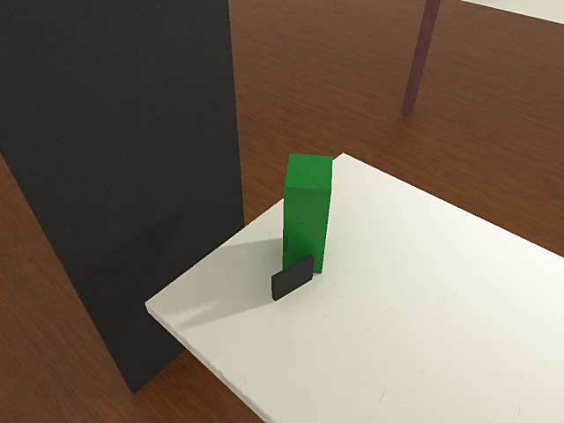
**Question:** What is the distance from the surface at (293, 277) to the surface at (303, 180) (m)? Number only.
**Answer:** 0.157

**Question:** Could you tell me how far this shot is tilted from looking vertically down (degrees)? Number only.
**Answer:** 47

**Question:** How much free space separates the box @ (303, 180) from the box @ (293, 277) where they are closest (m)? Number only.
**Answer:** 0.006

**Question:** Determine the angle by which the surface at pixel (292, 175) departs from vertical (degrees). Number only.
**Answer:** 90

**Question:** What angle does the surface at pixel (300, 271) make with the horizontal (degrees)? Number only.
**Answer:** 90

